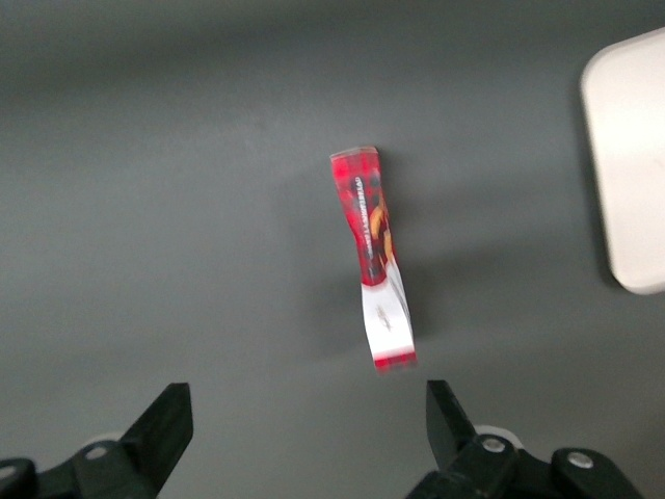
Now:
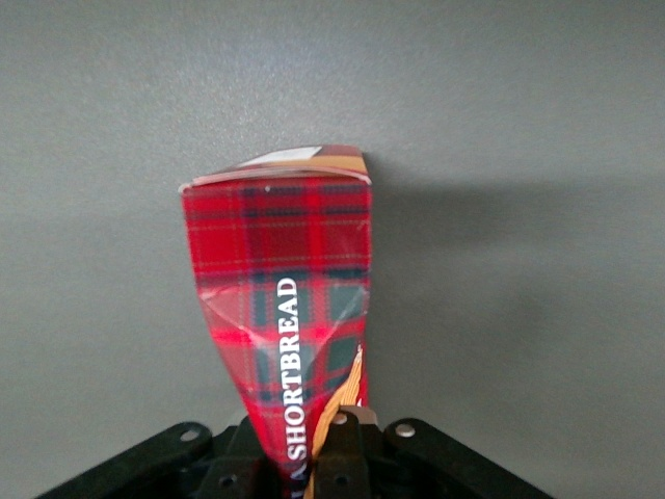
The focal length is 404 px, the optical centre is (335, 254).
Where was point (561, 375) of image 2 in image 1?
[464, 232]
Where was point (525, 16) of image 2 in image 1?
[416, 79]
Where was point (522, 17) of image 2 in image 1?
[415, 79]
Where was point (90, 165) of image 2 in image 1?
[239, 170]
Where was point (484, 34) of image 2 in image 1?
[401, 88]
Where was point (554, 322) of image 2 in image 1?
[455, 207]
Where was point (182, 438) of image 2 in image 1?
on the gripper
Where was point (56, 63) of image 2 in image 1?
[221, 128]
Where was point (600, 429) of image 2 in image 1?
[487, 255]
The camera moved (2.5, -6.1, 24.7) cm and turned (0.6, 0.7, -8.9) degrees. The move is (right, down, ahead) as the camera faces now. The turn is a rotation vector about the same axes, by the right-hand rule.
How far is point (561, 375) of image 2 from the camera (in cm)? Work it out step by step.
Match in image 1: (464, 232)
Lens distortion: small
With the camera's turn undone = (464, 232) rotated by (-0.6, -0.7, 8.9) degrees = (460, 256)
Shift in y = 256 - 375 = -119 px
Pixels from centre = 256 - 254 = 2 px
Depth = (focal length · move down - pixels from centre · move ahead) / shift = (404 · (-6.1) - 2 · 24.7) / (-119) = (-2464.4 - 49.4) / (-119) = -2513.8 / (-119) = 21.1 cm
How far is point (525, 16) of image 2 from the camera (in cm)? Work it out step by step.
Match in image 1: (416, 79)
Lens distortion: small
With the camera's turn undone = (416, 79) rotated by (-0.6, -0.7, 8.9) degrees = (436, 99)
Shift in x = 436 - 525 = -89 px
Pixels from centre = 436 - 335 = 101 px
Depth = (focal length · move right - pixels from centre · move ahead) / shift = (404 · 2.5 - 101 · 24.7) / (-89) = (1010 - 2494.7) / (-89) = -1484.7 / (-89) = 16.7 cm
